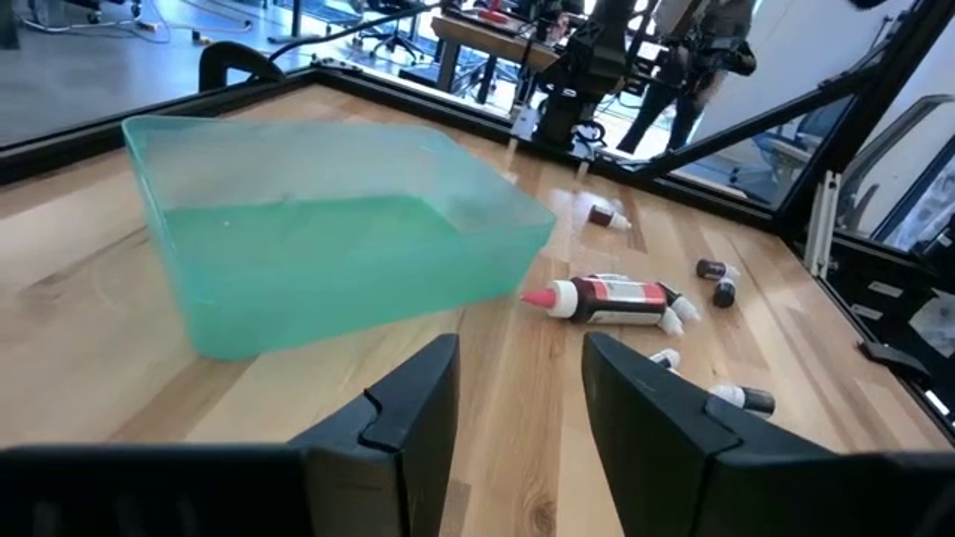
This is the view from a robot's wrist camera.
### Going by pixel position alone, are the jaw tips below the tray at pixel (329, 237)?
yes

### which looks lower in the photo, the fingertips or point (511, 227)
the fingertips

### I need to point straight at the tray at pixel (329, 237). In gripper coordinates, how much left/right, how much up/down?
left by 5.2 inches / down by 2.0 inches

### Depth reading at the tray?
approx. 15.3 inches

